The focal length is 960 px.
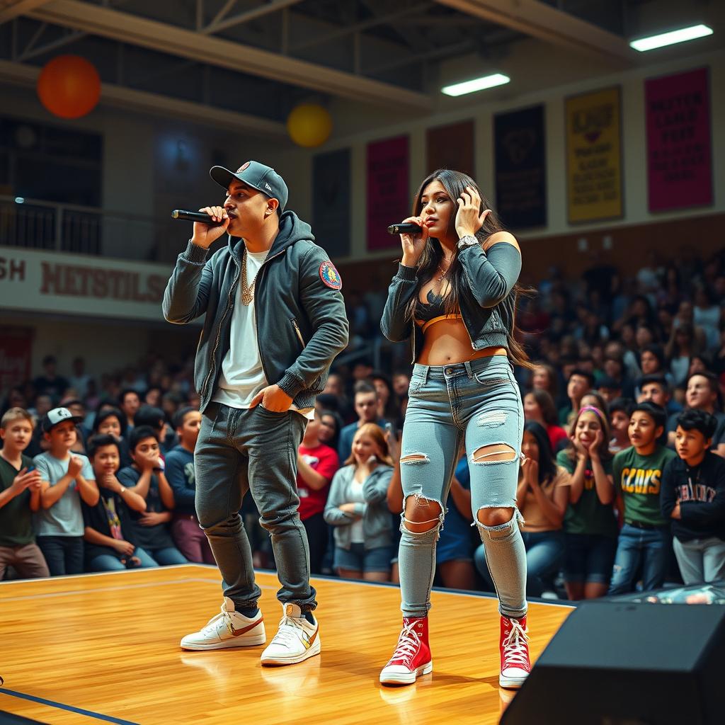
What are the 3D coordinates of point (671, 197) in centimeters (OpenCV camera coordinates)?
(370, -198, 1149)

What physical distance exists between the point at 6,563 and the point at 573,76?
387 inches

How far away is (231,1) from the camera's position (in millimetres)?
10227

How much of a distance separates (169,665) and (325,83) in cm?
1045

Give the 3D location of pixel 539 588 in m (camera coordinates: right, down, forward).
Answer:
(0.89, 1.14, 4.82)

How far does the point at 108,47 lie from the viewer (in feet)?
43.0

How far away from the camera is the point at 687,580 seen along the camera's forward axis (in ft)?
15.1

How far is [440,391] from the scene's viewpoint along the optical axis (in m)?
2.71

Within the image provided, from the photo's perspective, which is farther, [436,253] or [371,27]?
[371,27]

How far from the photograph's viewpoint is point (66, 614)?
12.5ft

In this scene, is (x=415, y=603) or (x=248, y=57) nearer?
(x=415, y=603)

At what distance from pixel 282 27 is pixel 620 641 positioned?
11140mm

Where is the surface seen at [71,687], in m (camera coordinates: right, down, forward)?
(-0.81, 0.90, 2.66)

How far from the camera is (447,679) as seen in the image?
8.98ft

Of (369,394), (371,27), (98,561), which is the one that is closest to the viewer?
(98,561)

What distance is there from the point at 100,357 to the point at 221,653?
1294 cm

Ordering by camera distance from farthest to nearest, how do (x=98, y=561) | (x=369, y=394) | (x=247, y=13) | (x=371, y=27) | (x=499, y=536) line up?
(x=371, y=27)
(x=247, y=13)
(x=369, y=394)
(x=98, y=561)
(x=499, y=536)

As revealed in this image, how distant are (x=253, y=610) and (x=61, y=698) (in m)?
0.78

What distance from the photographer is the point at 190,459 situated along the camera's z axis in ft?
18.8

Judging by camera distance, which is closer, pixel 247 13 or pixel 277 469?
pixel 277 469

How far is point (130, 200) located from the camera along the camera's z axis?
15.5 m

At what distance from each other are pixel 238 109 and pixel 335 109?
1.56 m

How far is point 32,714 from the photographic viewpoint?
236 centimetres
